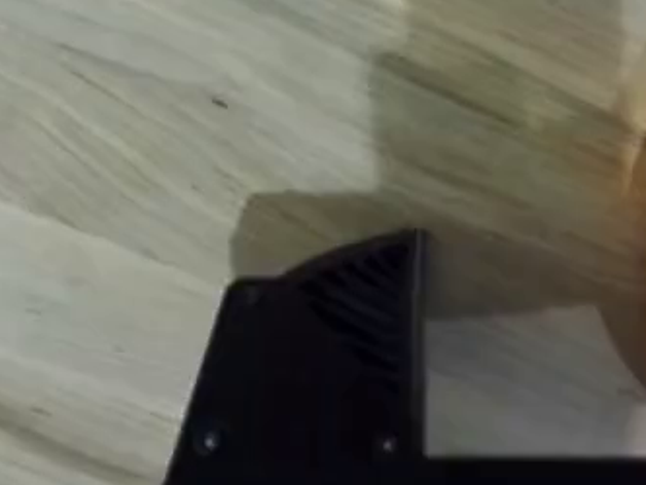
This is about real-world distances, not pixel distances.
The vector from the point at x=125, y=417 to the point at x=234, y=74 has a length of 10.6 cm.
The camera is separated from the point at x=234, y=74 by 19.5 cm.
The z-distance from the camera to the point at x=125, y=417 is 22.2 cm.
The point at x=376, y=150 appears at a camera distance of 19.8 cm.
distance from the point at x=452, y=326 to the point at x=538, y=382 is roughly 3.3 cm
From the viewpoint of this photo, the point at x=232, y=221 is 20.5 cm away.
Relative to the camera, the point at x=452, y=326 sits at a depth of 21.0 cm.
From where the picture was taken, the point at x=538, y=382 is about 21.4 cm away.
